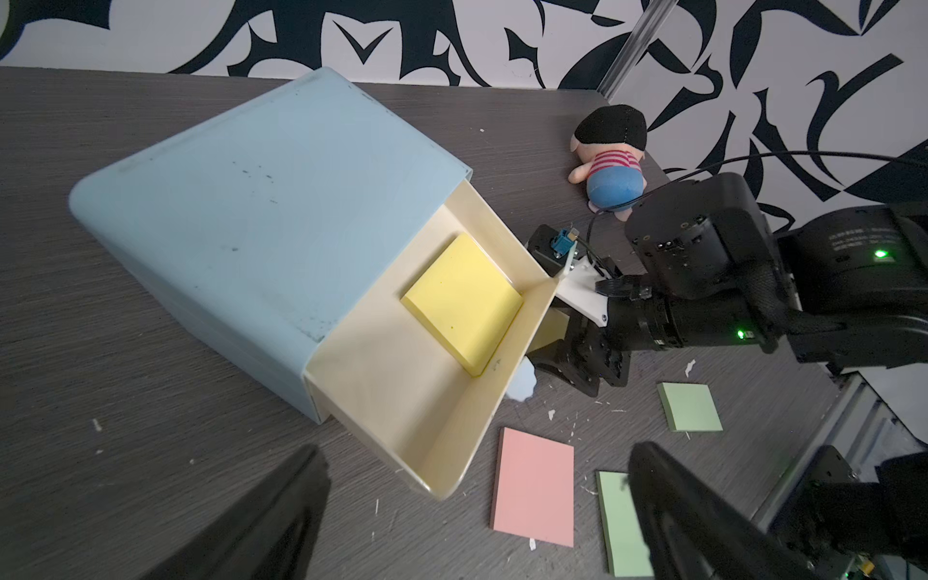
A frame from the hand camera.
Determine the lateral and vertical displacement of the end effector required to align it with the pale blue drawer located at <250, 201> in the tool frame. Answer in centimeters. left by 11.4 centimeters and up by 4.6 centimeters
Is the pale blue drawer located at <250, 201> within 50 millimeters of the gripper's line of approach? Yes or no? no
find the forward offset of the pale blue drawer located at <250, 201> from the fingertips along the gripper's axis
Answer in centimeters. 10.3 centimeters
